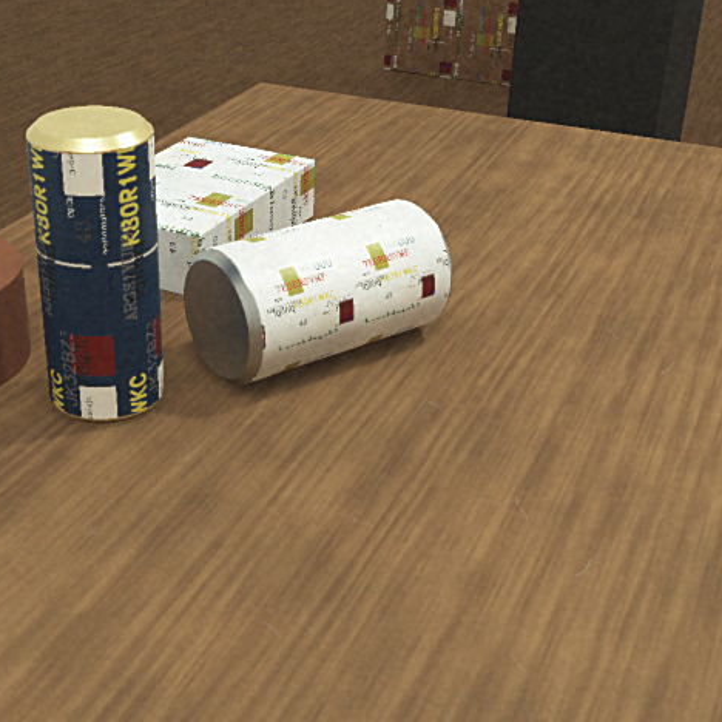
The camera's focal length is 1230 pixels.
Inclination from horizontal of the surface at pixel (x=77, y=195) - 90 deg
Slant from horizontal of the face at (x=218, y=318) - 90 deg
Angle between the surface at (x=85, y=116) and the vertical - 90 deg
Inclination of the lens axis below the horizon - 29 deg
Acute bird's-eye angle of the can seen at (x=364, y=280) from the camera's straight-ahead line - 51 deg
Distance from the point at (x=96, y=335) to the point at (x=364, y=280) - 5.2 inches
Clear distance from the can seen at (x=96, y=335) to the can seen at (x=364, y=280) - 1.0 inches
